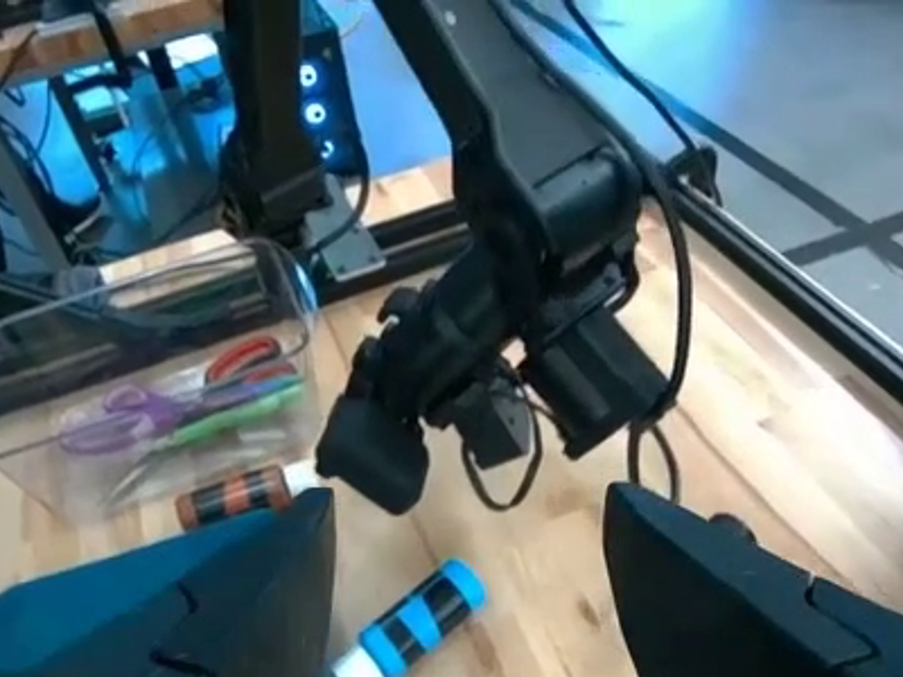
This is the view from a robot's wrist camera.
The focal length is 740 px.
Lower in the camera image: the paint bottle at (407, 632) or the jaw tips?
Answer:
the paint bottle at (407, 632)
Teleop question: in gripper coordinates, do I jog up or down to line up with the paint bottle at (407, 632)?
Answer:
down
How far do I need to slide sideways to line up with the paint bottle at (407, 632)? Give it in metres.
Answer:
0.016 left
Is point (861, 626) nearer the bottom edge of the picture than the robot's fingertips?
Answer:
yes
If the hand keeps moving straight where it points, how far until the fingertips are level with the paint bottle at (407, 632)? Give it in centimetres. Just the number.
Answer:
25.2
